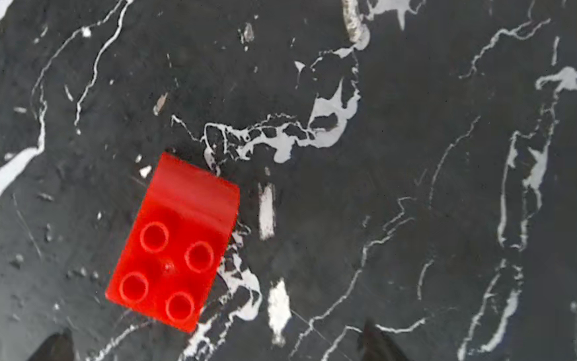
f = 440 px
Which is at less depth: the point at x=465, y=256 or the sloped red brick at x=173, y=252? Answer: the sloped red brick at x=173, y=252
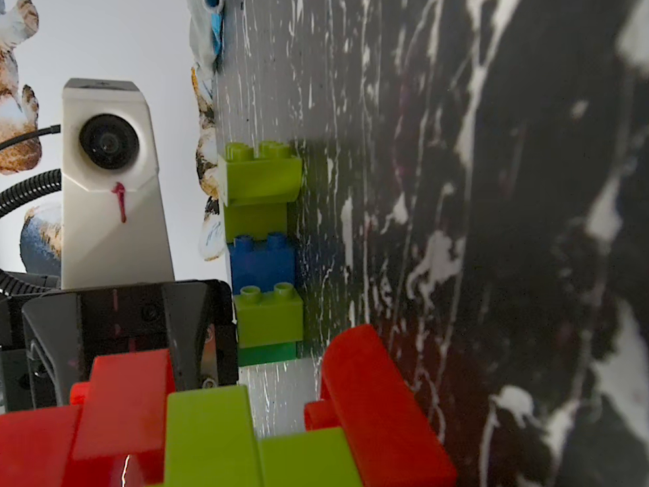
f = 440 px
Which is at less depth: the point at x=358, y=273 or the point at x=325, y=266? Answer: the point at x=358, y=273
